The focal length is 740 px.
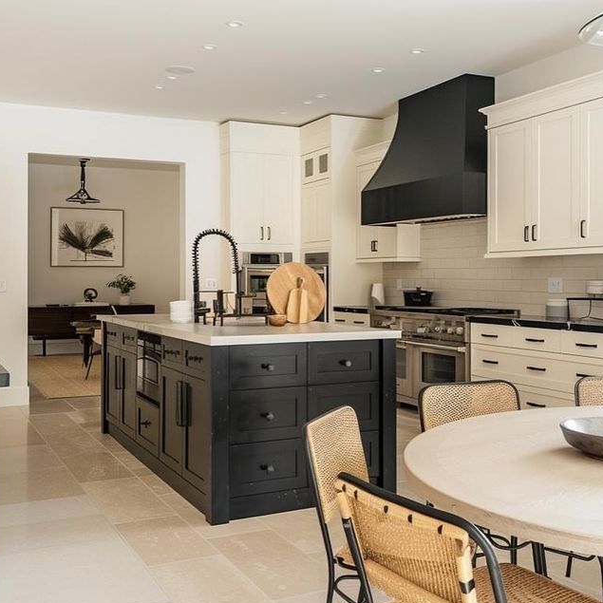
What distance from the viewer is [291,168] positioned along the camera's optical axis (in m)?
7.67

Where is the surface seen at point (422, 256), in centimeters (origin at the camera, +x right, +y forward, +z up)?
(113, 693, 42)

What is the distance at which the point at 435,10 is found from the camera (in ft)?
14.4

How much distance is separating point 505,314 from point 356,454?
3807 mm

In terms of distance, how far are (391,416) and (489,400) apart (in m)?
1.32

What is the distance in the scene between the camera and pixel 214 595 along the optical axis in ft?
9.01

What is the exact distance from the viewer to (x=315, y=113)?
23.5ft

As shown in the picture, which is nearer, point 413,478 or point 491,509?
point 491,509

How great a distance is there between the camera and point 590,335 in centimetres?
432

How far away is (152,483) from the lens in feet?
13.8

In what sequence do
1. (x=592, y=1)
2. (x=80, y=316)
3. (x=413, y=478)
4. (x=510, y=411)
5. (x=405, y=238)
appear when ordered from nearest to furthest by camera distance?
(x=413, y=478) → (x=510, y=411) → (x=592, y=1) → (x=405, y=238) → (x=80, y=316)

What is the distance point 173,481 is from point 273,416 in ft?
2.79

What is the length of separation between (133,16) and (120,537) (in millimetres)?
3015

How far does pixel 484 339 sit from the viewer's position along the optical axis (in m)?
5.17

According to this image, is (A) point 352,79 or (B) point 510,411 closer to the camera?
(B) point 510,411

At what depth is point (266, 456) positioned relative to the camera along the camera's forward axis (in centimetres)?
361

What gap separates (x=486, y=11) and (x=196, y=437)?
300 centimetres

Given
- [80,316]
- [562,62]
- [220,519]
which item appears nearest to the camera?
[220,519]

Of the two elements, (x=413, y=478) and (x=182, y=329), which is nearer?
(x=413, y=478)

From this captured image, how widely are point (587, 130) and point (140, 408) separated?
329 cm

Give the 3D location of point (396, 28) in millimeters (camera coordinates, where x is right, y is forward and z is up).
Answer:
(609, 4697, 1752)

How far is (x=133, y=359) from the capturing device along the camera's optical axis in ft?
15.5

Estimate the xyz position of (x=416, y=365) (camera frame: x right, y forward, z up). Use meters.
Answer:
(0.92, 5.98, -0.51)
